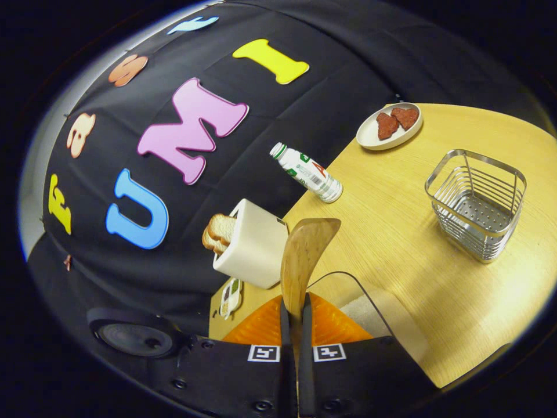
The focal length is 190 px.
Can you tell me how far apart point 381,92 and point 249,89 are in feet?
1.810

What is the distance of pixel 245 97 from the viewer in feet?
1.742

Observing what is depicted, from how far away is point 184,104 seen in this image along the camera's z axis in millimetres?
503

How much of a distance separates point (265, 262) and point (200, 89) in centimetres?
66.9

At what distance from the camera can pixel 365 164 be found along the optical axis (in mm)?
405

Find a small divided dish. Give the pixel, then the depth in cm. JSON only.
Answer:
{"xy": [230, 296], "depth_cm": 56.8}

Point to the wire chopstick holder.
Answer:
(477, 202)

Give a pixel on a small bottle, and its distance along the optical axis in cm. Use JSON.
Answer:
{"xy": [308, 174], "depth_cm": 38.8}

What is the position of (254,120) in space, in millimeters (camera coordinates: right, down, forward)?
(-87, -341, 570)

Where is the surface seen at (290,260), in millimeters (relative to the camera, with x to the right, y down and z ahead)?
(7, 34, 105)

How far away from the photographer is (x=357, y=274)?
263 mm

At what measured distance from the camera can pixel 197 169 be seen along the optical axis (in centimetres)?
60.8

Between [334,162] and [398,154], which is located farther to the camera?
[334,162]

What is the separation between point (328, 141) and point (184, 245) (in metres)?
0.735

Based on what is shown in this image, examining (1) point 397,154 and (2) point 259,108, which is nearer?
(1) point 397,154

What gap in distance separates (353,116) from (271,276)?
2.254 feet

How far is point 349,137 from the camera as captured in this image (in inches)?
24.98

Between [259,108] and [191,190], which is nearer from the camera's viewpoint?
[259,108]

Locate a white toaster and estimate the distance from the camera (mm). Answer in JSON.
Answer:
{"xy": [250, 244], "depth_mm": 383}

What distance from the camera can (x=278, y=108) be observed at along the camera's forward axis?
563mm

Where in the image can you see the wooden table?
(444, 290)

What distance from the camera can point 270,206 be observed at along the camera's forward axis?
2.310 feet

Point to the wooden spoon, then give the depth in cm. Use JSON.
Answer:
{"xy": [305, 255], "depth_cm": 10.3}
